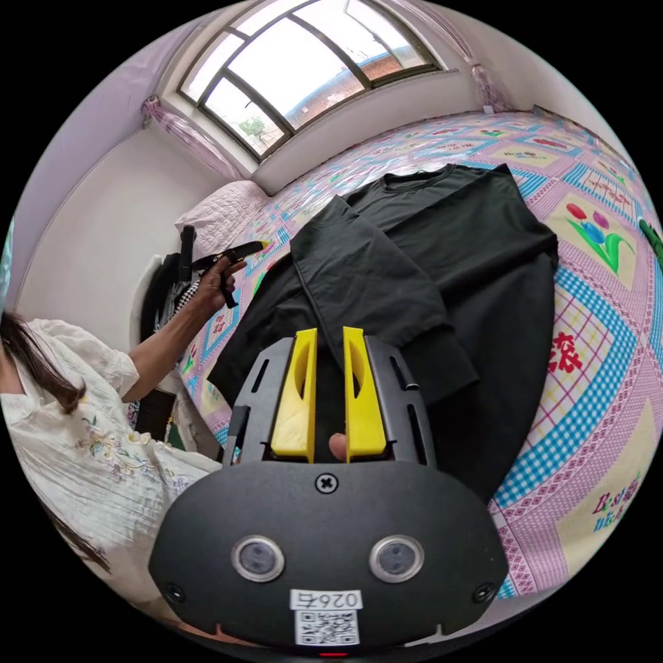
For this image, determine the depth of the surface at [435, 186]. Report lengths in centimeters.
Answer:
33.0 centimeters
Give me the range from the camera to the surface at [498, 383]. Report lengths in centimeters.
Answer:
13.8 centimeters
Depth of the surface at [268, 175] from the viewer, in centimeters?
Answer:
171.9 centimeters
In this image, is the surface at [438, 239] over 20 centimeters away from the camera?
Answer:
yes
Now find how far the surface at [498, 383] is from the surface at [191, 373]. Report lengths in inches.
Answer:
35.3 inches
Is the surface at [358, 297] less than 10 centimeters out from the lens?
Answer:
no
